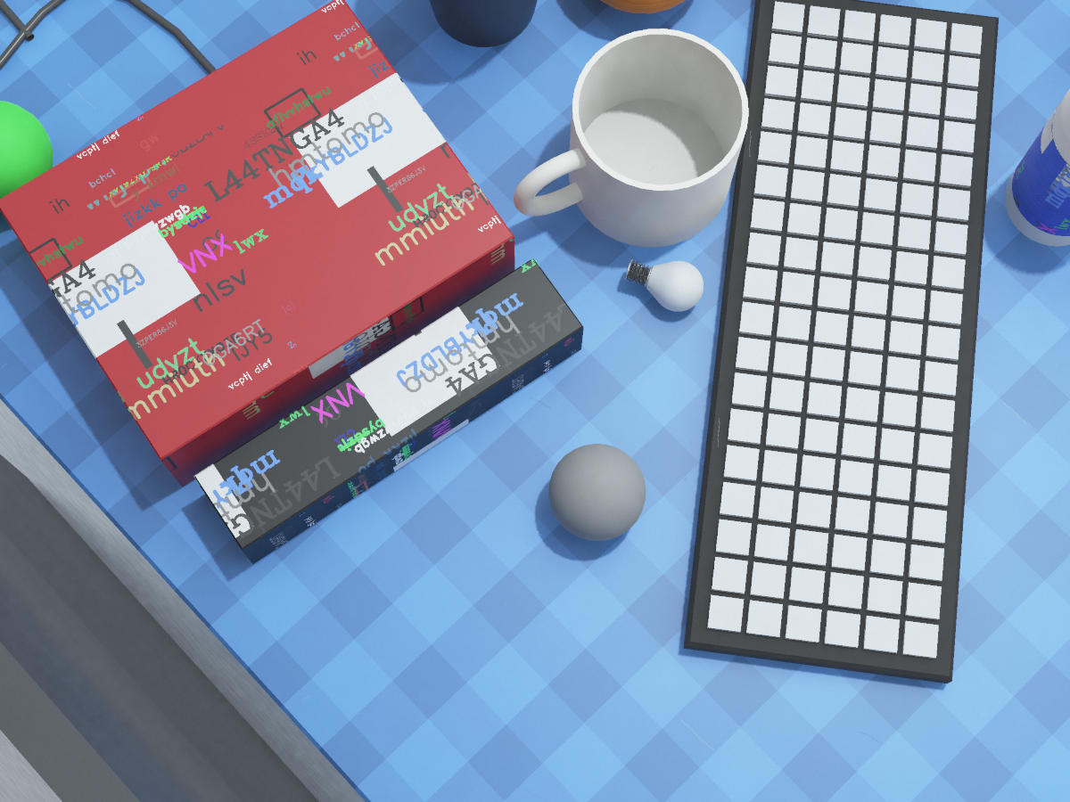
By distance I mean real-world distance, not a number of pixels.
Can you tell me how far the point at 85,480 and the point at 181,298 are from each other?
11.1 cm

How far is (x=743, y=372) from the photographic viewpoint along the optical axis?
2.989ft

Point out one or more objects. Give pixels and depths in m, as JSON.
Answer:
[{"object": "ball", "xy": [596, 492], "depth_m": 0.860}, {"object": "box", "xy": [259, 237], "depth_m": 0.881}]

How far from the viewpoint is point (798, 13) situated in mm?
962

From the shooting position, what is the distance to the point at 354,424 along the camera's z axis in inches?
34.52

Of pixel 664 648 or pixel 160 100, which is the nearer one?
pixel 664 648

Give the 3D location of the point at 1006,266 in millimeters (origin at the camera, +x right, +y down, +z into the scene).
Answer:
(246, -70, 942)

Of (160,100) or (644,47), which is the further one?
(160,100)

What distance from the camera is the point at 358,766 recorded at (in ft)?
2.857

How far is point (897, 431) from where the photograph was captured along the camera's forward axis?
0.900 meters

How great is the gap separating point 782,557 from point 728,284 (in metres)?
0.144

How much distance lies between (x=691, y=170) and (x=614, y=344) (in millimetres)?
104

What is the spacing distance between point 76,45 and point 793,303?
16.09 inches

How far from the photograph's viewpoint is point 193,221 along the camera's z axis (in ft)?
2.897

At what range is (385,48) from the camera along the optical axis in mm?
973

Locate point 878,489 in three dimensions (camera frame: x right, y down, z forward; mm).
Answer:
(170, 44, 892)

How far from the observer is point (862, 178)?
3.083 ft
